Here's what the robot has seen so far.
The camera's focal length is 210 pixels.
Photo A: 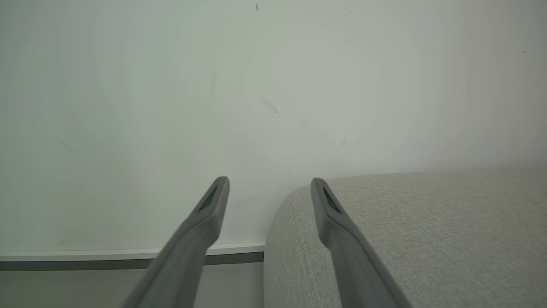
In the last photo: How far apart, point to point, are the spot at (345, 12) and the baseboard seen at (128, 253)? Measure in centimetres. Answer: 73.1
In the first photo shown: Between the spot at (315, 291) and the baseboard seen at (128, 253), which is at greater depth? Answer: baseboard seen at (128, 253)
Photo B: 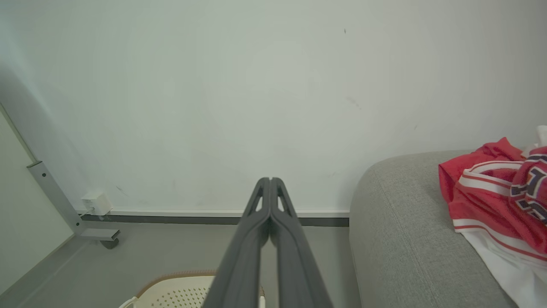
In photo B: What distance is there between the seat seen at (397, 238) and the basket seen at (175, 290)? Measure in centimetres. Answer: 50.5
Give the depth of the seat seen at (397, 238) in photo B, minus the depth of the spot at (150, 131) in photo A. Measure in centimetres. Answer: -12.7
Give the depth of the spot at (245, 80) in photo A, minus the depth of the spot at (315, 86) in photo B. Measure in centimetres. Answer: -14.7
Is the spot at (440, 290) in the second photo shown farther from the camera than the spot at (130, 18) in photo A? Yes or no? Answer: no
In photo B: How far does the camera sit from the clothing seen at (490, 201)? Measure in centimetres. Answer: 20.5
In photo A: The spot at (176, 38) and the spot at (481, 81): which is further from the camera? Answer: spot at (481, 81)
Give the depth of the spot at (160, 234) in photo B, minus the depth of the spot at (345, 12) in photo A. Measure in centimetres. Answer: 50.0
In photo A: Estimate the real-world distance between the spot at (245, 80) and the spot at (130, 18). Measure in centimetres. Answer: 20.9
